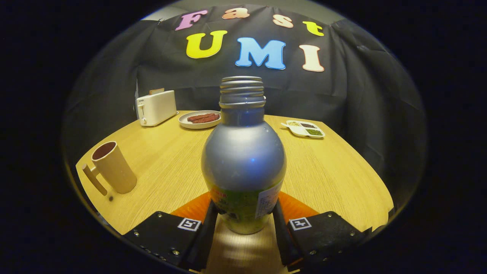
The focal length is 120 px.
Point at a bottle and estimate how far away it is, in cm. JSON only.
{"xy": [244, 155], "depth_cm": 7.0}
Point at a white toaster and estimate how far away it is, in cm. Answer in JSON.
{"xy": [156, 105], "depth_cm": 46.2}
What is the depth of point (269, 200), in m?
0.087
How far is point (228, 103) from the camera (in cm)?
7.2
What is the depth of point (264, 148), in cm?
7.3
